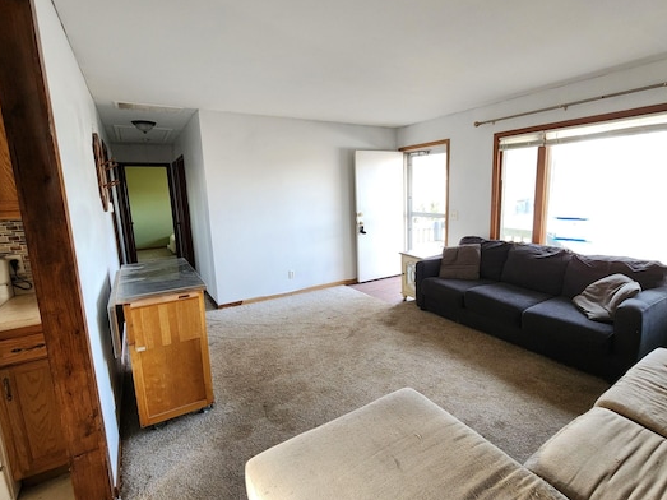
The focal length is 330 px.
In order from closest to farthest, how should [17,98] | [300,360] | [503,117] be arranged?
[17,98] < [300,360] < [503,117]

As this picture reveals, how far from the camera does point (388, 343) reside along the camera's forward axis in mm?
3041

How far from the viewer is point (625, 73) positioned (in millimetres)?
2695

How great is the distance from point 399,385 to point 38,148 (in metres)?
2.36

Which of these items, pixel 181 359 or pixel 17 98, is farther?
pixel 181 359

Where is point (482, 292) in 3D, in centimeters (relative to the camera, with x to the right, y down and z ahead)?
(142, 40, 311)

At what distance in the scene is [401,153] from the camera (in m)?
5.11

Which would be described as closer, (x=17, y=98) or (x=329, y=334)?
(x=17, y=98)

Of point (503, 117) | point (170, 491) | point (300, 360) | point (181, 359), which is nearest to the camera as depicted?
point (170, 491)

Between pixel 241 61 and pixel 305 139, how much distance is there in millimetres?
2024

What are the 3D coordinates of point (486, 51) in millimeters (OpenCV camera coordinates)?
(1079, -1391, 2315)

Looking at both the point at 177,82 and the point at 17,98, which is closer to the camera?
the point at 17,98

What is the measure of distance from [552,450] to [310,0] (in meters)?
2.24

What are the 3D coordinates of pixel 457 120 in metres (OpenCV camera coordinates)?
(1.58, -1.64, 4.19)

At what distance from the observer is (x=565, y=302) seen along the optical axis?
2.79 m

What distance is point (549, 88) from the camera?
10.5 feet

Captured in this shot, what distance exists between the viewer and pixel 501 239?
12.8ft

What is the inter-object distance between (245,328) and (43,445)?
1.89 m

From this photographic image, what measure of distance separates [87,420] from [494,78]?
359 centimetres

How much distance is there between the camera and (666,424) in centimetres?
129

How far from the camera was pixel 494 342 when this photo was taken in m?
2.96

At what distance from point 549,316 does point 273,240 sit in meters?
3.12

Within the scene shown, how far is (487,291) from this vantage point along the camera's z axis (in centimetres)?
312
